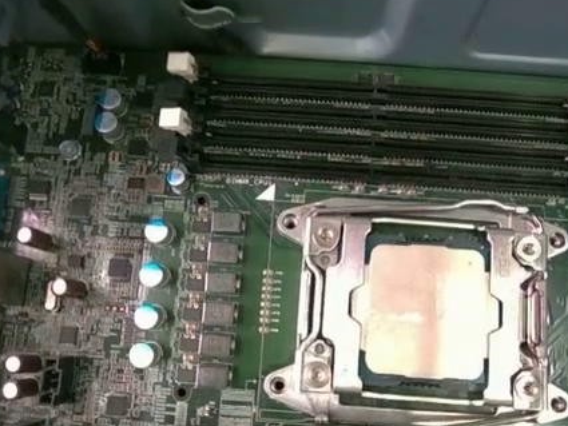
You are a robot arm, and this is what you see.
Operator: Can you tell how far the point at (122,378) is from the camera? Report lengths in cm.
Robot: 17.7 cm
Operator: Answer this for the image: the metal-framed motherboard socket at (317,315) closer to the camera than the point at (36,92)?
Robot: Yes
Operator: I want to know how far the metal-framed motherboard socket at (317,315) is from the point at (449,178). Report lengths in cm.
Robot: 6.7 cm
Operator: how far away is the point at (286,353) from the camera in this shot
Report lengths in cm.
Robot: 17.7 cm
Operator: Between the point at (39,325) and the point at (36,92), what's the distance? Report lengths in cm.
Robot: 8.6 cm
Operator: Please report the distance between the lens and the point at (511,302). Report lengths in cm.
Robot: 17.1 cm
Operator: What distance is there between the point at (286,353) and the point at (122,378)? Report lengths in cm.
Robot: 5.6 cm
